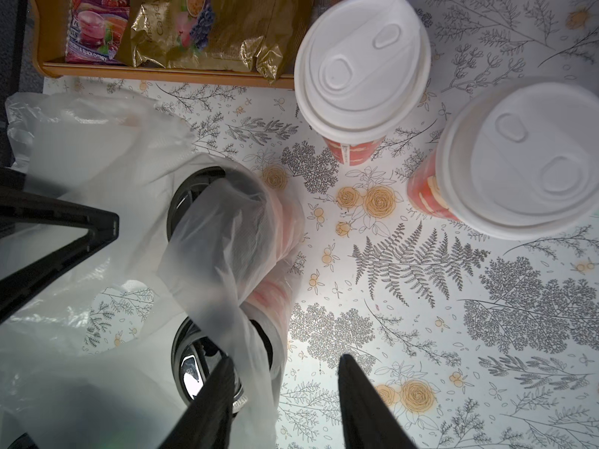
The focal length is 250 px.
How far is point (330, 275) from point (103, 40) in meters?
0.48

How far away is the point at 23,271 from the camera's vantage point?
4.10 inches

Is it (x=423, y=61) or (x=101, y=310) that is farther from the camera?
(x=101, y=310)

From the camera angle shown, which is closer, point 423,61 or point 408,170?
point 423,61

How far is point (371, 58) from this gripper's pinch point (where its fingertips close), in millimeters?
175

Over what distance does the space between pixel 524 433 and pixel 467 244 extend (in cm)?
21.8

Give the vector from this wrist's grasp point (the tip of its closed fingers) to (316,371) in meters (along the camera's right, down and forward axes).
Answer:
(0.028, 0.142, 0.260)

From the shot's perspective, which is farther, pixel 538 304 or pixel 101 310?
pixel 101 310

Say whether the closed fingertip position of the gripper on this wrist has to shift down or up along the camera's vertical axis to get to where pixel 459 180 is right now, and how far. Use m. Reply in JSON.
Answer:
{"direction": "up", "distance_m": 0.077}

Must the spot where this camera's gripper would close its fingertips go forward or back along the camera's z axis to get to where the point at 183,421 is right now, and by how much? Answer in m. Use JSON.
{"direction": "back", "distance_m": 0.032}

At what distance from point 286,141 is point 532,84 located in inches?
10.20

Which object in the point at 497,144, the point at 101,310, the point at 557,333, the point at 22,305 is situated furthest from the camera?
the point at 101,310

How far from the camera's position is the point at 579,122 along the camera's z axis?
5.82 inches

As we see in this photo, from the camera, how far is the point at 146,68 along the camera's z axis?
0.36m

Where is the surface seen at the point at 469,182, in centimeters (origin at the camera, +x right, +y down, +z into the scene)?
(10.2, -2.3, 15.9)

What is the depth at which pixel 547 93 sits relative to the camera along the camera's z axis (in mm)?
149

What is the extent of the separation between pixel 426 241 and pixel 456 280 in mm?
56

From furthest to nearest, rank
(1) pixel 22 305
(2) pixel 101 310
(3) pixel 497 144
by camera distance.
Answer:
(2) pixel 101 310 > (3) pixel 497 144 > (1) pixel 22 305

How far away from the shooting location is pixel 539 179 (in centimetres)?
15.2

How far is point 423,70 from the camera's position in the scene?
0.17 m

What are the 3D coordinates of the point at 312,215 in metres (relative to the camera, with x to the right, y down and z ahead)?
(0.017, -0.011, 0.355)

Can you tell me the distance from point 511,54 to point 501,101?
0.794 ft

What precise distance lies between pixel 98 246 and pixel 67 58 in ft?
1.50

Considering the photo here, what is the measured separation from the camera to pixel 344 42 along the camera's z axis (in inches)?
6.65

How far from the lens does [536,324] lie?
312 millimetres

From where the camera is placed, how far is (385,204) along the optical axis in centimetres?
33.8

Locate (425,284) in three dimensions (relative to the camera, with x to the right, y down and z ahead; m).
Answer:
(0.159, 0.071, 0.331)
